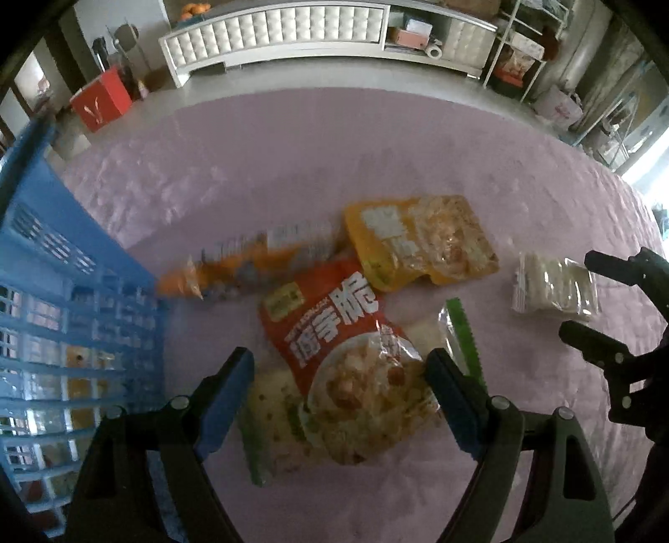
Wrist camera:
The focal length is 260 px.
Input: How long would a straight line from point (193, 328) to the red snack packet near (334, 330) be in cm? Format: JSON
Output: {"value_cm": 8.3}
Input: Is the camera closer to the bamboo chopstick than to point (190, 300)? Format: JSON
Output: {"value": null}
Input: What's the camera's distance to the yellow packet near (422, 242) in cm? Format: JSON
Output: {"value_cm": 14.3}
Input: What's the camera depth reading for the orange packet near (250, 263) in cm? Format: JSON
Output: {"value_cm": 13.5}
Input: Give a pixel on a green-edged cracker pack, and its distance along the optical axis in cm. Format: JSON
Output: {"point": [271, 414], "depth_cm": 10.7}
